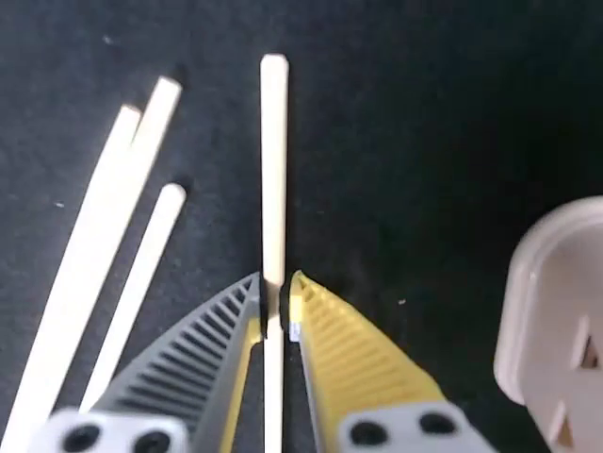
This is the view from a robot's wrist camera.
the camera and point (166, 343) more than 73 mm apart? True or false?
True.
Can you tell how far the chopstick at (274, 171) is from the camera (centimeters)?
It's 13.1 cm away.
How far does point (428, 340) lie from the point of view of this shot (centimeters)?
Maybe 16.5 cm.
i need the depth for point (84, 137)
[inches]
5.0 in or so.
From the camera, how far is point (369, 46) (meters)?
0.114 m or so.
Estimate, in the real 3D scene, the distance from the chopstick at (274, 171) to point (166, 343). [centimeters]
~5.9 cm
